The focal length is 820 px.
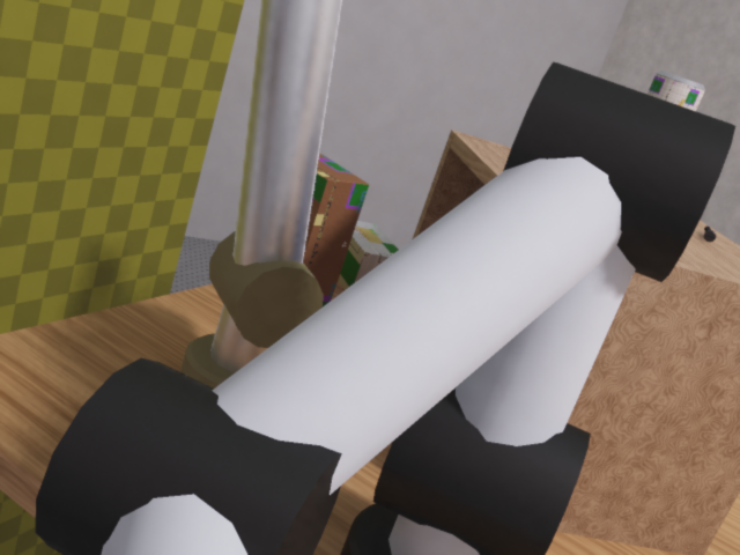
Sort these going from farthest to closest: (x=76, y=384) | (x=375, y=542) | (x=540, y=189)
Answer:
1. (x=76, y=384)
2. (x=375, y=542)
3. (x=540, y=189)

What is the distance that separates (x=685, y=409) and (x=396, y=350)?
39.0cm

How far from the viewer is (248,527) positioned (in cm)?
36.0

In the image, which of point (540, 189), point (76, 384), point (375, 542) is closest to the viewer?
point (540, 189)

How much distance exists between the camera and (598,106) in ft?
1.59

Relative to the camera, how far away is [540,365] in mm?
511

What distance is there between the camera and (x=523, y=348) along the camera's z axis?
0.51 meters

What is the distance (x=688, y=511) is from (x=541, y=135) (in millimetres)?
440

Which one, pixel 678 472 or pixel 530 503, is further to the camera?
pixel 678 472

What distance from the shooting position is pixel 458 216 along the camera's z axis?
1.534ft

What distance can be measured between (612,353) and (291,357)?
13.70 inches

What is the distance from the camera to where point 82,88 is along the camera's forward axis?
1098 millimetres

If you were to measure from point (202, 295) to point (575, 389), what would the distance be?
543 mm

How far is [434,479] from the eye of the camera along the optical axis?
52.4 centimetres

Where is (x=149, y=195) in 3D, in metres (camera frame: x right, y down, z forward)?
(-0.348, -0.129, 1.303)

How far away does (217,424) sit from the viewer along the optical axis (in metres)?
0.39

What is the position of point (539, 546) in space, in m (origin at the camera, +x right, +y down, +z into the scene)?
(0.105, 0.167, 0.511)

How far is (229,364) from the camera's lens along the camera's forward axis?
2.438 feet

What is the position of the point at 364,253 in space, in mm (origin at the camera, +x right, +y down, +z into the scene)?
(-7, -31, 1072)

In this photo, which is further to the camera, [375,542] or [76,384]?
[76,384]

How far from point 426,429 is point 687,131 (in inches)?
9.44

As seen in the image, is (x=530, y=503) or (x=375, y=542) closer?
(x=530, y=503)

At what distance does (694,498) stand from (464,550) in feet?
1.00
